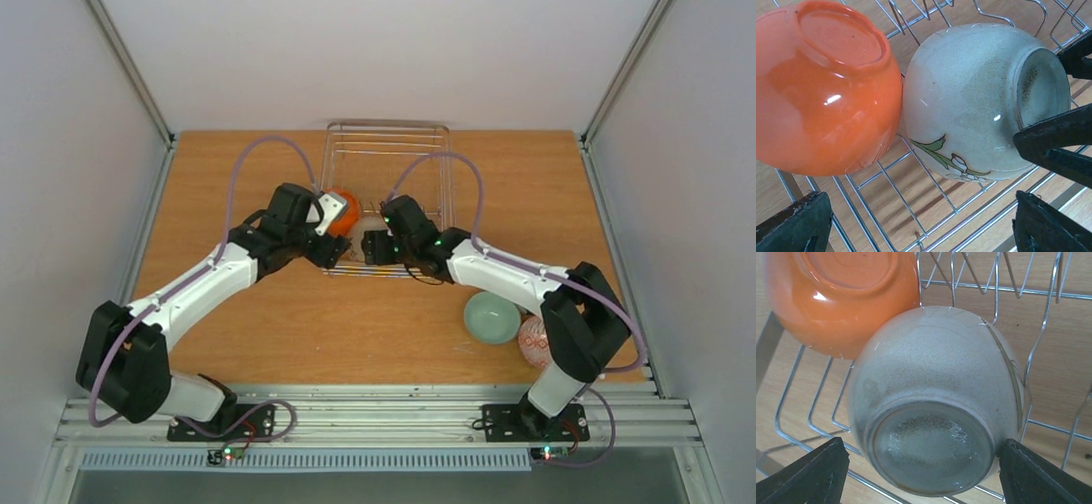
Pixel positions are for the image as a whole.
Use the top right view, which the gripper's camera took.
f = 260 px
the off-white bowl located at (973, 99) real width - 10.1 cm.
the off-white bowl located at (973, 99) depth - 13.3 cm.
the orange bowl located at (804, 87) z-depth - 12.3 cm.
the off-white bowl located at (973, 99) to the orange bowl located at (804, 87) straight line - 8.5 cm.
